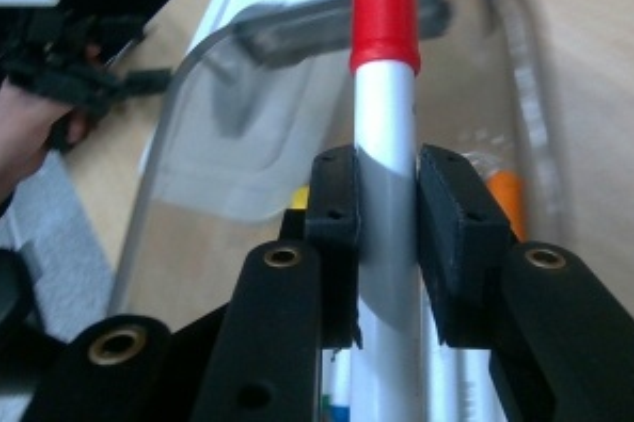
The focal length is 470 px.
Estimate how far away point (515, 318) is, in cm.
6.3
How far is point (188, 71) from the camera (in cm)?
22.0
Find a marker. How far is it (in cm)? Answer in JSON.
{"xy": [383, 26], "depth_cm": 11.3}
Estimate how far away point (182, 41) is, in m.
0.452
